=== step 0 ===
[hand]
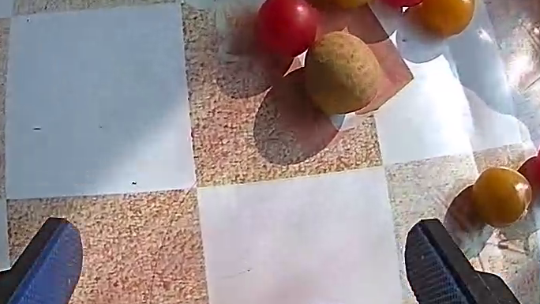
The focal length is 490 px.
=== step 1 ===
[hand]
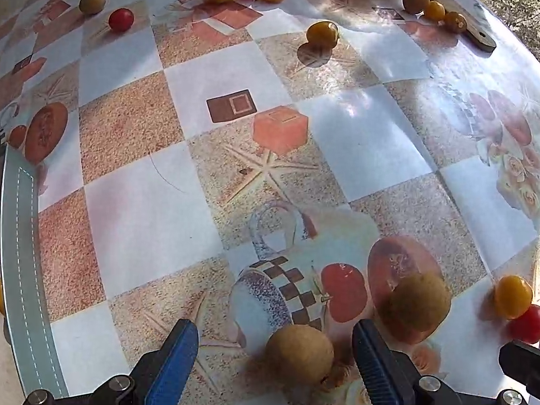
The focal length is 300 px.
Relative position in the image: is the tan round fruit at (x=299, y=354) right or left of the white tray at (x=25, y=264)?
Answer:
right
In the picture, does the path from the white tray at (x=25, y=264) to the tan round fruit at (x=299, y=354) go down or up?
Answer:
down
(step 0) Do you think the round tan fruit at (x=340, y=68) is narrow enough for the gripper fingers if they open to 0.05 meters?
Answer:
Yes.
